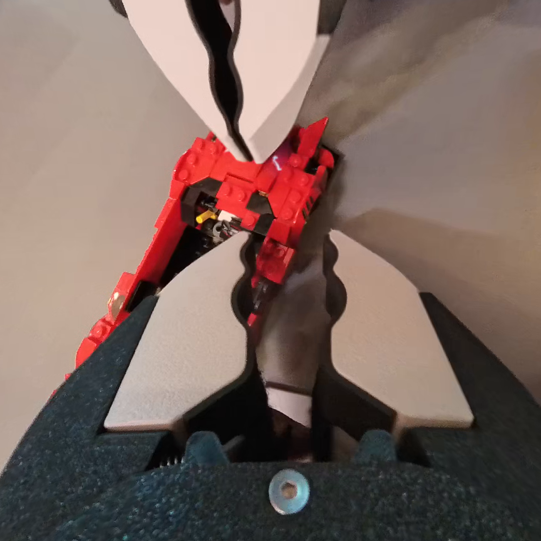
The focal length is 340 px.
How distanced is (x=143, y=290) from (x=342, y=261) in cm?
10.0

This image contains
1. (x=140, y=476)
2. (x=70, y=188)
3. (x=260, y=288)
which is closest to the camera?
(x=140, y=476)

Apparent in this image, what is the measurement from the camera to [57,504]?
2.20 inches

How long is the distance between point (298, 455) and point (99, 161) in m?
0.199

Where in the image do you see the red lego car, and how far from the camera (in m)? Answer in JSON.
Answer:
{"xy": [236, 187], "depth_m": 0.151}

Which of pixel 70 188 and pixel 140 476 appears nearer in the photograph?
pixel 140 476

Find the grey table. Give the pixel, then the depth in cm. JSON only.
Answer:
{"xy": [20, 204], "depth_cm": 22.5}

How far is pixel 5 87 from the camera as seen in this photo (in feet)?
0.826

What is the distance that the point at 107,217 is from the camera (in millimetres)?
202

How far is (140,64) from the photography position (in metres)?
0.216

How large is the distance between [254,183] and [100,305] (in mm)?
113

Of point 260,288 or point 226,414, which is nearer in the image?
point 226,414

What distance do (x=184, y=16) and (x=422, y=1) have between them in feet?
0.473

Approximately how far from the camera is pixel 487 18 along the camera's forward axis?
0.499ft

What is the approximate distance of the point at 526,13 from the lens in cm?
14.7

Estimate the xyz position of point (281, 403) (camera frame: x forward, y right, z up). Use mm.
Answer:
(151, 5, -59)

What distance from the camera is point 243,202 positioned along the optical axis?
0.149m

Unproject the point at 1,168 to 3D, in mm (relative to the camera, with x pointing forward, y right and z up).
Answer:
(237, -181, 70)

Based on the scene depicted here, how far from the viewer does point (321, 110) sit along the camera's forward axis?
0.562 feet
